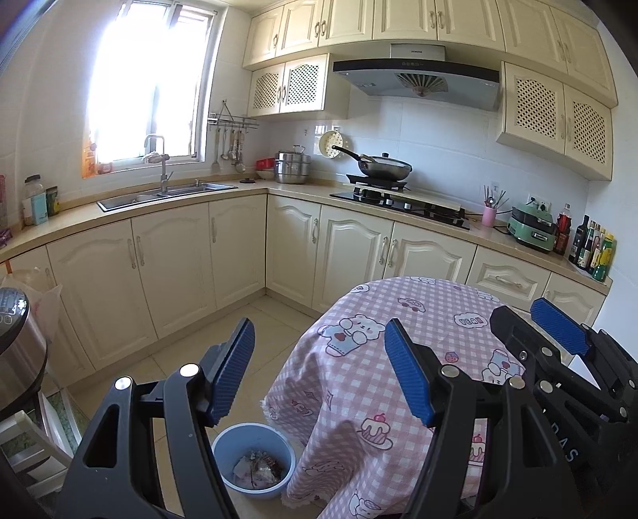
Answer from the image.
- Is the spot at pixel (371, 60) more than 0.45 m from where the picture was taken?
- Yes.
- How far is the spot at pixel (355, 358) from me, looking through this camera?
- 0.362 m.
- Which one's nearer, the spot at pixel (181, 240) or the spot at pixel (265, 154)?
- The spot at pixel (181, 240).
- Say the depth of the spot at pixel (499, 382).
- 0.298 m.
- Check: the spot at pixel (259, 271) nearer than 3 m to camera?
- Yes.
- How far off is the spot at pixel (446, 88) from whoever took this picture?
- 1.061 m.
